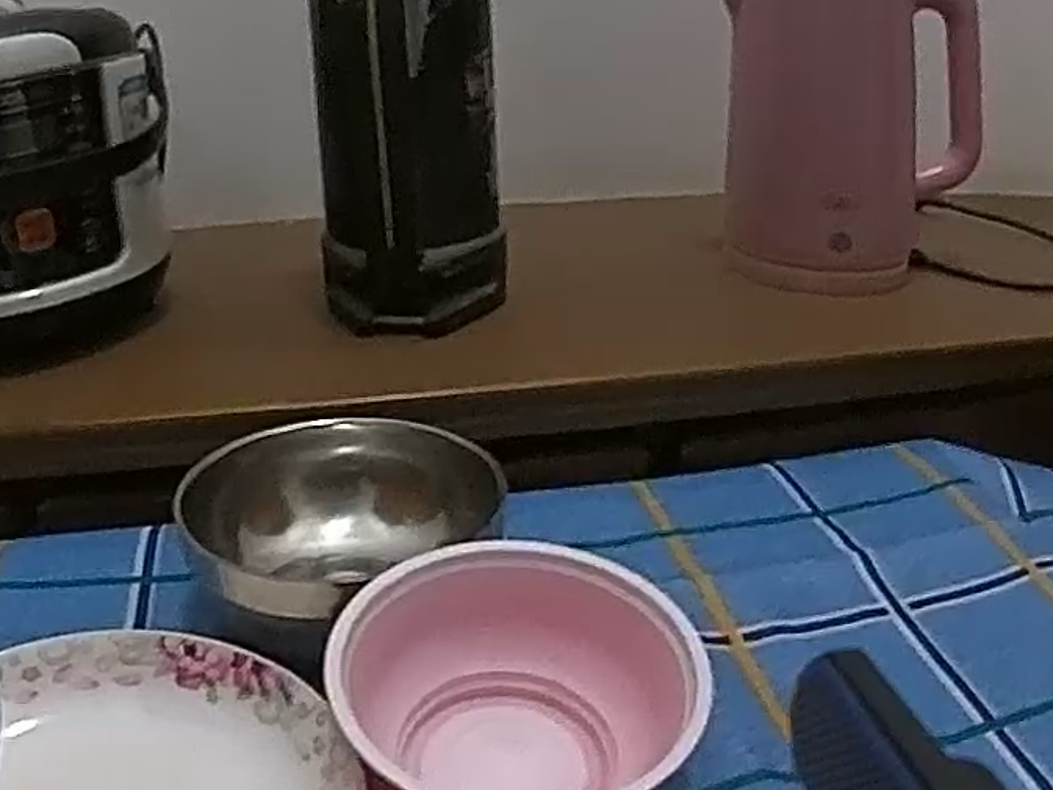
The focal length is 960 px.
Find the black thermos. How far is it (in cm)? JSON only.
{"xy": [404, 53], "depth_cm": 48.3}
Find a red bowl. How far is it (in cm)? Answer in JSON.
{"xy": [521, 711], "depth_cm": 32.3}
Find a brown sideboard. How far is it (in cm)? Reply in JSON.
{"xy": [576, 335], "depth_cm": 54.2}
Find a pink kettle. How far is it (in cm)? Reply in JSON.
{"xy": [850, 116], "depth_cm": 55.7}
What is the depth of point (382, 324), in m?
0.55
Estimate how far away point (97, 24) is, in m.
0.52
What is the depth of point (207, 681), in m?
0.33
